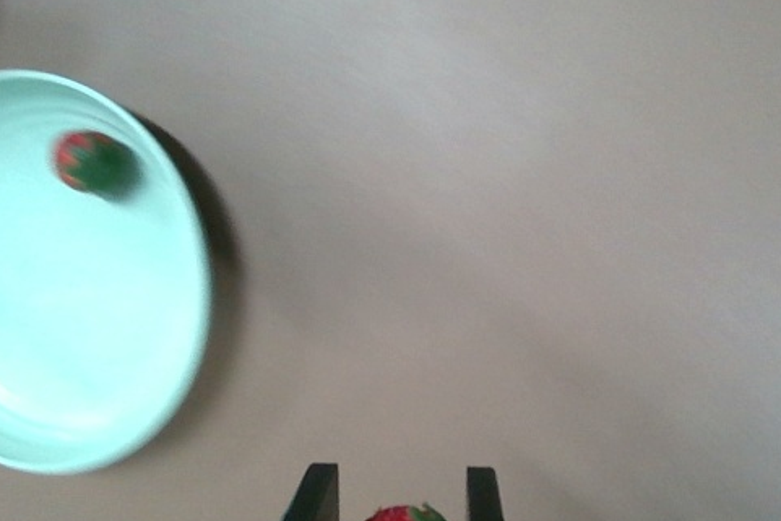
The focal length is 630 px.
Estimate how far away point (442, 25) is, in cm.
28.2
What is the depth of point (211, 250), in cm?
31.5
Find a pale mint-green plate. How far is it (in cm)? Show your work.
Location: (65, 297)
Endpoints: (63, 78), (63, 471)
Span in pixels = 471 - 78 = 393 px
Actual span ≈ 19.3 cm
Distance = focal length × actual span / span in pixels = 630 × 19.3 / 393 = 30.9 cm
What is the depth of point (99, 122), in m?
0.31
